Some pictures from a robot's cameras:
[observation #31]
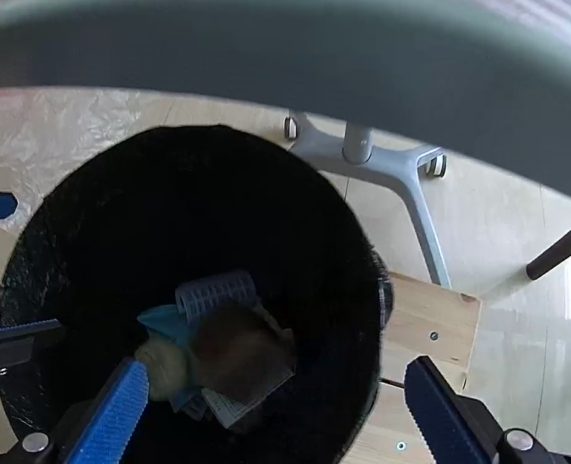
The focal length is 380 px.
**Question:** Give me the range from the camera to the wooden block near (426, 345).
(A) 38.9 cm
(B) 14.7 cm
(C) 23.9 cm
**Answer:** A

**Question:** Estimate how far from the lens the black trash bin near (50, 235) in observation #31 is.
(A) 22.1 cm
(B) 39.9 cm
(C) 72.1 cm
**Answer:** A

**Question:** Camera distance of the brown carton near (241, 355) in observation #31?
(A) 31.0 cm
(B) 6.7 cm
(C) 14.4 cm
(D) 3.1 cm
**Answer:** A

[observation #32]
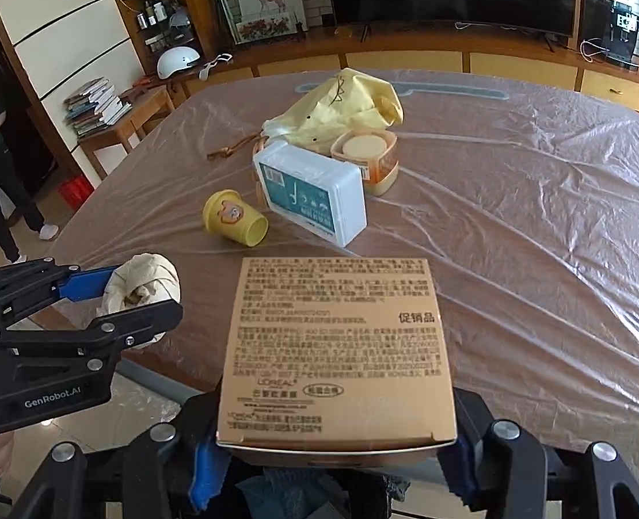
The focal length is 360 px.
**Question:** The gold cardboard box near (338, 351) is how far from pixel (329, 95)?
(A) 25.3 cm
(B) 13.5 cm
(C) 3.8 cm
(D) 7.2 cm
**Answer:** A

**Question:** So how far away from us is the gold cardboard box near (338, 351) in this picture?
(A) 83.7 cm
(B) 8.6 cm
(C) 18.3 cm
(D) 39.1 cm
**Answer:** B

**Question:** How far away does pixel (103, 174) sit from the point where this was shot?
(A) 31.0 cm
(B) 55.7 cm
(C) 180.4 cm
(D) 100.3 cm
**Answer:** C

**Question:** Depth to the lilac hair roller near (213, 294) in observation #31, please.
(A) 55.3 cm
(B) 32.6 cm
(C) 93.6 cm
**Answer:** B

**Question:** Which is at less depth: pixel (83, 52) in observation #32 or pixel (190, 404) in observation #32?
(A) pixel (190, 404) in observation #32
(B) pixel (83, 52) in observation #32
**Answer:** A

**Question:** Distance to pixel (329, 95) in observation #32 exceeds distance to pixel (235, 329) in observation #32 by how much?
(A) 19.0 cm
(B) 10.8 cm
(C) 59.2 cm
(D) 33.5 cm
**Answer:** A

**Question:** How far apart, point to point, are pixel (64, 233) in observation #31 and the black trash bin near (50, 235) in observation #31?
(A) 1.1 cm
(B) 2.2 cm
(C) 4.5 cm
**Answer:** A

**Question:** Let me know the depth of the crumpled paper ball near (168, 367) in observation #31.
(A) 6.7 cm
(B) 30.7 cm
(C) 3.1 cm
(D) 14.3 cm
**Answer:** B

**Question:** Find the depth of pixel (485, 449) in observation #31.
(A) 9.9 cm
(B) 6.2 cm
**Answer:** B

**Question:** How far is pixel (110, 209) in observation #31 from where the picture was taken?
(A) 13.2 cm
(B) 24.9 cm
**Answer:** B

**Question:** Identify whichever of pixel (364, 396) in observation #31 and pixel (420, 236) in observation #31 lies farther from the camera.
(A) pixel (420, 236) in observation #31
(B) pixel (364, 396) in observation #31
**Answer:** A

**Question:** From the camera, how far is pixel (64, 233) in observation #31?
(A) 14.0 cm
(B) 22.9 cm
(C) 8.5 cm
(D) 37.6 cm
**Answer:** B

